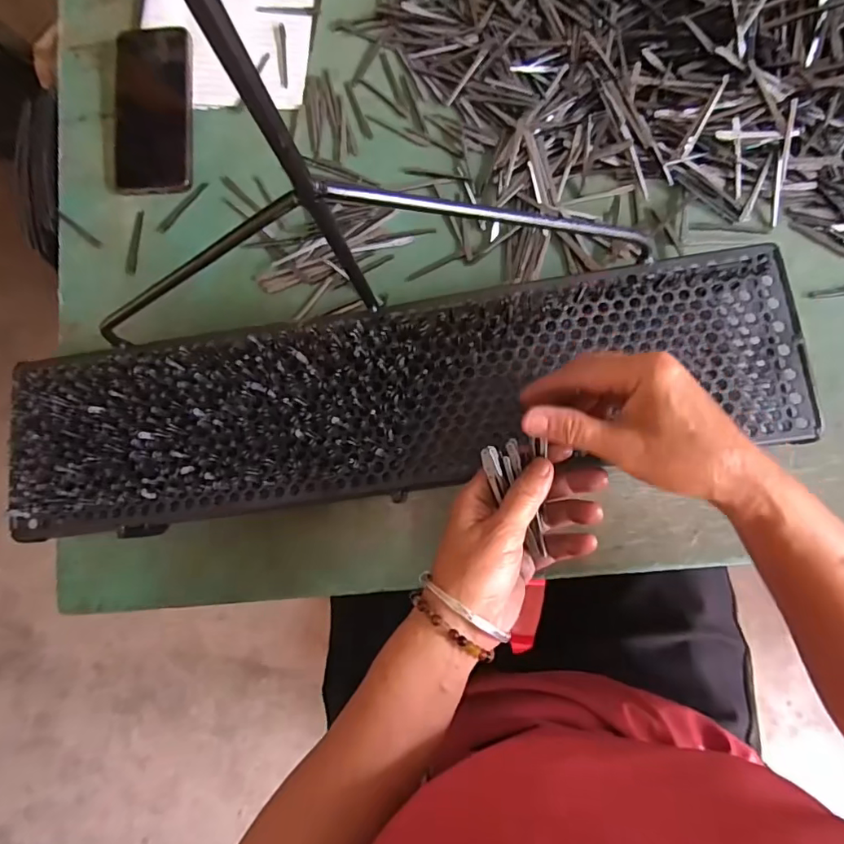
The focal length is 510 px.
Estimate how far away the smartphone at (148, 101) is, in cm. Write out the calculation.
Edge pixels: (152, 29), (152, 193)
Actual span across the line of sight ~ 15.9 cm
Span in the image = 193 - 29 = 164 px
Distance = focal length * actual span / span in the image = 510 * 15.9 / 164 = 49.4 cm
